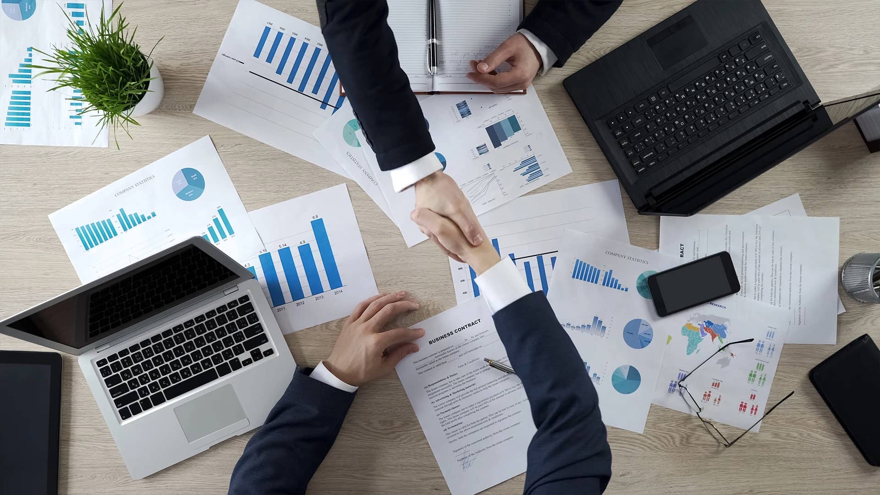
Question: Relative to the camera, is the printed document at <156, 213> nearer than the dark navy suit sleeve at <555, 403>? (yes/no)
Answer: No.

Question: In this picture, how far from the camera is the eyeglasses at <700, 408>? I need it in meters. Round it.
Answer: Approximately 1.04 m.

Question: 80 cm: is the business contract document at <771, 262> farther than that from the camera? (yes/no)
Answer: Yes.

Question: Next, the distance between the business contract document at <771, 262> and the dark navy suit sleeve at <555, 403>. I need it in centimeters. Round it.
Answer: Straight line: 47 cm.

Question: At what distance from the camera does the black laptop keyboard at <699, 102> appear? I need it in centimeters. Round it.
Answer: About 103 cm.

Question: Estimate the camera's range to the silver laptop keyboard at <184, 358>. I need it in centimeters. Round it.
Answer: Approximately 101 cm.

